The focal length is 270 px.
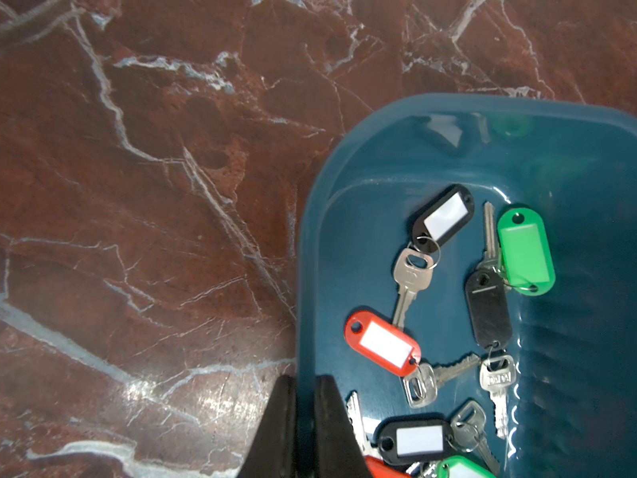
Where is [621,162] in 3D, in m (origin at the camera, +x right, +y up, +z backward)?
(0.126, 0.030, -0.119)

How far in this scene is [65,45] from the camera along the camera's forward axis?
0.118 metres

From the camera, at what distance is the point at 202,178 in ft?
0.442

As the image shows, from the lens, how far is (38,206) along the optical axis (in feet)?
0.386

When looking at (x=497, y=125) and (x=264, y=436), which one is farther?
(x=497, y=125)

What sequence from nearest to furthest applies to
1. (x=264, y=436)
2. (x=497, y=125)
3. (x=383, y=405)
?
(x=264, y=436) < (x=497, y=125) < (x=383, y=405)

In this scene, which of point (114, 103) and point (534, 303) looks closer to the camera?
point (114, 103)

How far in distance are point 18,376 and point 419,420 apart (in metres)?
0.211

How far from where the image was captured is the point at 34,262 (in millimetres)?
118

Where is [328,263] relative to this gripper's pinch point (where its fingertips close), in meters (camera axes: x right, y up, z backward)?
(0.010, 0.038, -0.053)

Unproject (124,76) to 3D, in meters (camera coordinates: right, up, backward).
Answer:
(-0.094, 0.074, -0.124)

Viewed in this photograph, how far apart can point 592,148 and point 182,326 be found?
0.200m

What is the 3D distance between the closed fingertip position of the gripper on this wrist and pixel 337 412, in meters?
0.024

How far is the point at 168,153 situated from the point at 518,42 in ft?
0.731

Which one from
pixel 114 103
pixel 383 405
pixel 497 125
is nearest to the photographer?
pixel 497 125

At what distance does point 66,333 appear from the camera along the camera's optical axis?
0.402 ft

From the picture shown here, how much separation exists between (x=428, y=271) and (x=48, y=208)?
196mm

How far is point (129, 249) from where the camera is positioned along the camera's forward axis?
128mm

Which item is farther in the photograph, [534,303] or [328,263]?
[534,303]

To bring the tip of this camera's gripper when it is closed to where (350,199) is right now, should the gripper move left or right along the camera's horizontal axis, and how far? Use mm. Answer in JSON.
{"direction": "right", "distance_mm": 22}

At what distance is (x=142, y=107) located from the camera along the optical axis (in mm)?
127

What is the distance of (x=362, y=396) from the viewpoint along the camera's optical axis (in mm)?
159

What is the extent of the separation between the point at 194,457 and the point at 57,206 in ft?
0.446

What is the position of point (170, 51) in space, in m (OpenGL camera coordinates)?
(-0.074, 0.087, -0.129)

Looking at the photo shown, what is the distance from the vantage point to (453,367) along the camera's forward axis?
0.167 metres

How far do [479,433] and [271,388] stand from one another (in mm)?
134

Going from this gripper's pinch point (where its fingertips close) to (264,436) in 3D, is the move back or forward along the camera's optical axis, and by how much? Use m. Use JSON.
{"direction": "back", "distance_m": 0.029}
